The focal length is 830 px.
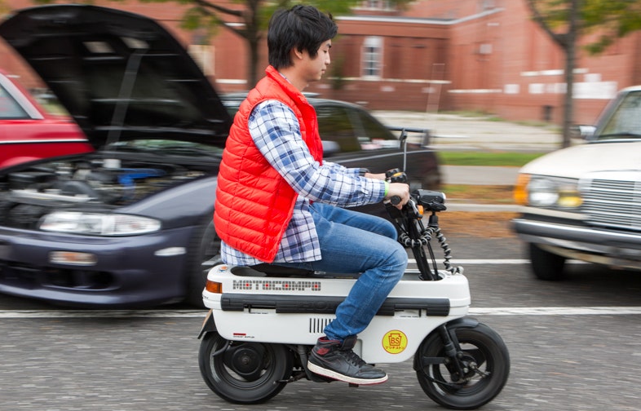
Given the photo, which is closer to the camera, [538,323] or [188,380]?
[188,380]

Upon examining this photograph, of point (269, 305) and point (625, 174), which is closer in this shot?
point (269, 305)

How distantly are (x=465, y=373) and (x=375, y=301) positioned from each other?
567 millimetres

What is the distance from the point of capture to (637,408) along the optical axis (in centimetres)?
388

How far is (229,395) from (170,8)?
1379cm

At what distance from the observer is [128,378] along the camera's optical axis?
417 centimetres

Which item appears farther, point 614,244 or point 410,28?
point 410,28

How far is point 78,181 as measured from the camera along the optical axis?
5599 millimetres

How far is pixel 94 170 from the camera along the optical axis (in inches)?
237

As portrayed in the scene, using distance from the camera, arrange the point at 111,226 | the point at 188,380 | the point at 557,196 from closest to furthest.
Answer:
the point at 188,380 → the point at 111,226 → the point at 557,196

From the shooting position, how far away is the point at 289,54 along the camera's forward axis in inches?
136

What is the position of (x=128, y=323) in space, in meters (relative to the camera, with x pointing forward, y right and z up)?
(5.23, -1.21, -0.74)

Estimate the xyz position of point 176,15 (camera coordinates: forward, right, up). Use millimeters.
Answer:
(15010, -2597, 3420)

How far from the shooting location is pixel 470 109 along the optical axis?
42.5 meters

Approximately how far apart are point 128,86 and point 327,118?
1.90 m

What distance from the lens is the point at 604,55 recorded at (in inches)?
1040

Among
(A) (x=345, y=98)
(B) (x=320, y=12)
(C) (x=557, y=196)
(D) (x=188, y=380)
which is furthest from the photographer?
(A) (x=345, y=98)

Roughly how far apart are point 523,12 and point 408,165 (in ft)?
96.3

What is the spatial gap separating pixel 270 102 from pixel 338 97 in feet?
126

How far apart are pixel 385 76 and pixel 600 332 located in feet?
126

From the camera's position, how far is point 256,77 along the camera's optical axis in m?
13.2

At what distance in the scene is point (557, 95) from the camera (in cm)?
3104

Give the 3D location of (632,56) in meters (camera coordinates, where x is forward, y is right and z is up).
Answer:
(24.62, 9.25, 4.41)
